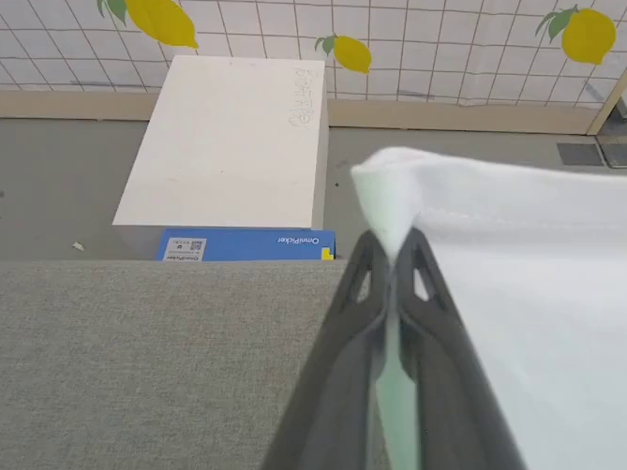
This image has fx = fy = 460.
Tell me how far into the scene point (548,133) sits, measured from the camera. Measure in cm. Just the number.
76.7

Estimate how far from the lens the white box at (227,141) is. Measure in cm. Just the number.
60.9

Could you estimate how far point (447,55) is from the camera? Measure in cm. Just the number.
65.5

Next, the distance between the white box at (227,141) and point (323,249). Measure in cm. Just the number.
20.4

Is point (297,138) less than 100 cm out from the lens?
Yes

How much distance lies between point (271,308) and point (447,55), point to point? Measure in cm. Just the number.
55.0

